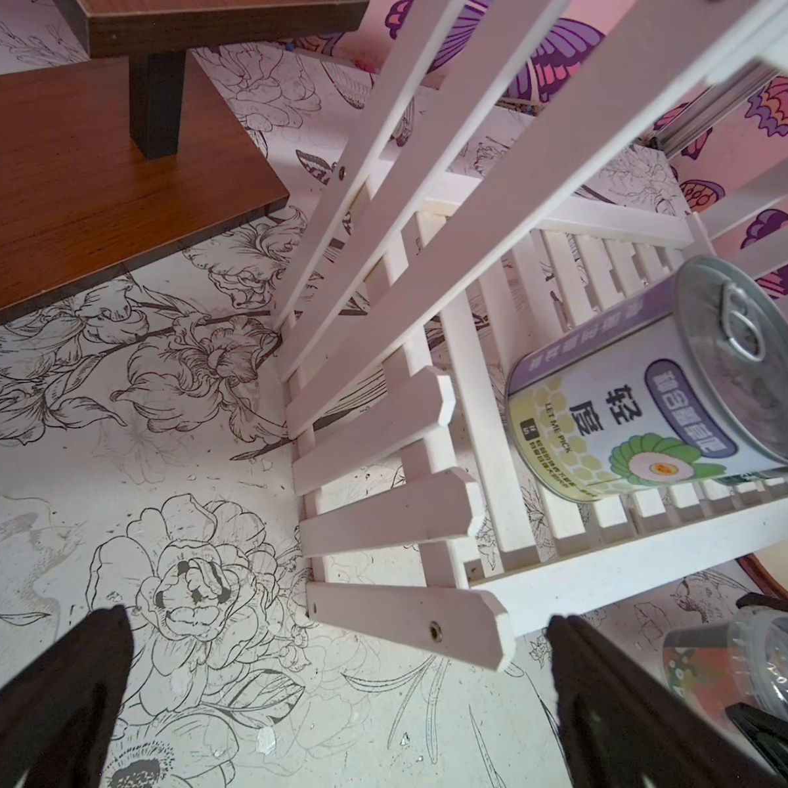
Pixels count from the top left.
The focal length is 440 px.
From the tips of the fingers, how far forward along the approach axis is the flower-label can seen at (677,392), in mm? Depth-wise, along the approach, the flower-label can seen at (677,392) lies in front of the fingers by 67 mm.
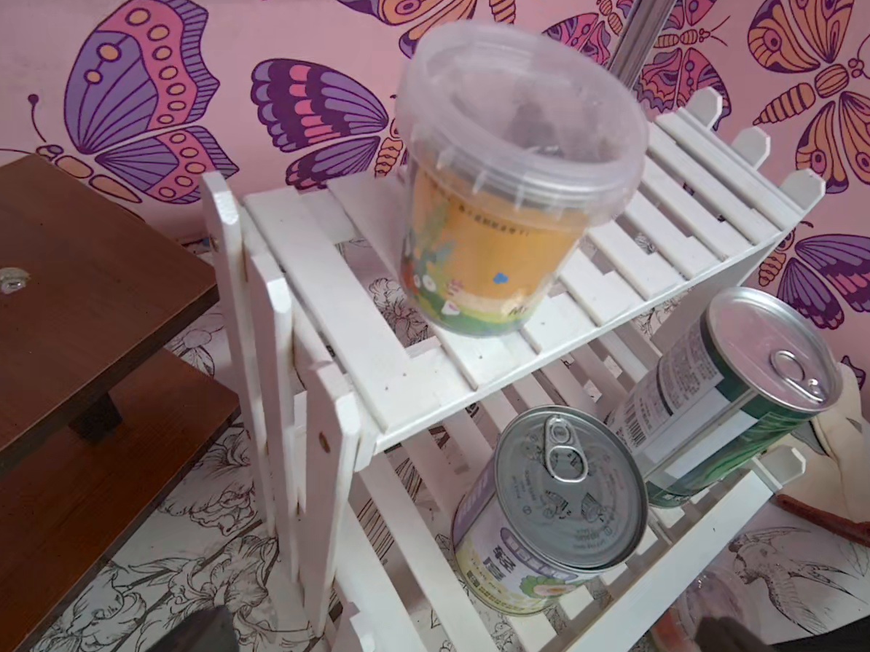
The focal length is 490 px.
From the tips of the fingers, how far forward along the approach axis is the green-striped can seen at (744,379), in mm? Depth-wise, along the approach, the green-striped can seen at (744,379) lies in front of the fingers by 142 mm.
